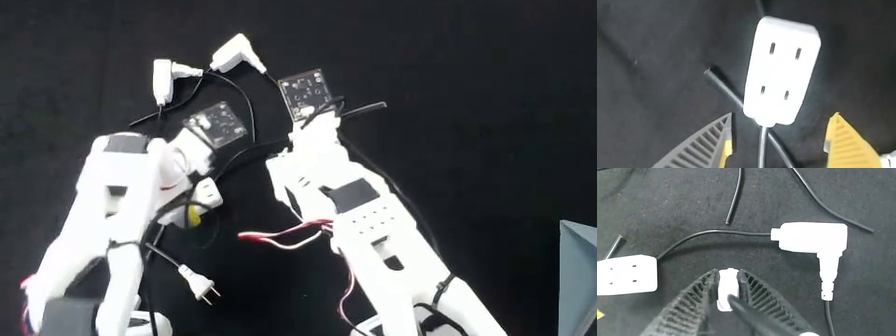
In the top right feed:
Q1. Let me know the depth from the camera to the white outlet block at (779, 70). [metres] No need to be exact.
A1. 0.12 metres

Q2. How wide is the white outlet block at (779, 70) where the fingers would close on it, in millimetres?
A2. 29 millimetres

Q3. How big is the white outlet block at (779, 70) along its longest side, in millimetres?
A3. 56 millimetres

